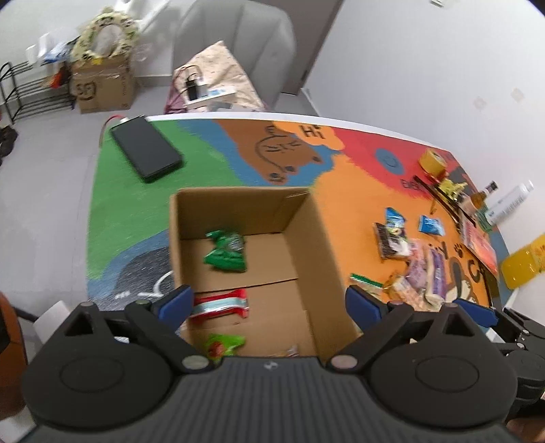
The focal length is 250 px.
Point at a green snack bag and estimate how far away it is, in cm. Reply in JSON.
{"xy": [226, 252], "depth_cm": 28.9}
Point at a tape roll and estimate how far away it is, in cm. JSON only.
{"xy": [434, 162], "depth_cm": 60.5}
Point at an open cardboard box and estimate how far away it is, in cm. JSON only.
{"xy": [316, 245], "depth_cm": 29.1}
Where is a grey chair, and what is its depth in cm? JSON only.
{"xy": [235, 51], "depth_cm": 84.4}
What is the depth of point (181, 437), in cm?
3.4
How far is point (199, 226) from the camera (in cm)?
29.6
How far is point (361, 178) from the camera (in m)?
0.510
